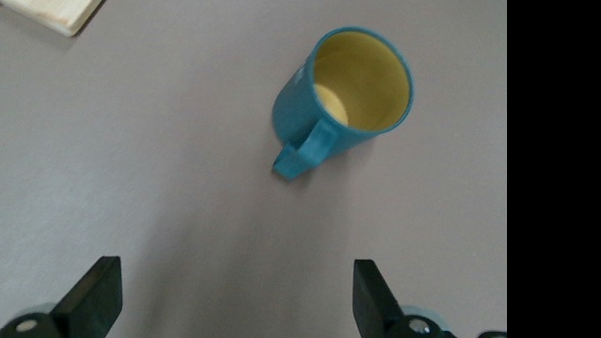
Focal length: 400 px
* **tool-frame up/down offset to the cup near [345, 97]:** Up 2.5 inches.
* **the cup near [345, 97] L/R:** Right.
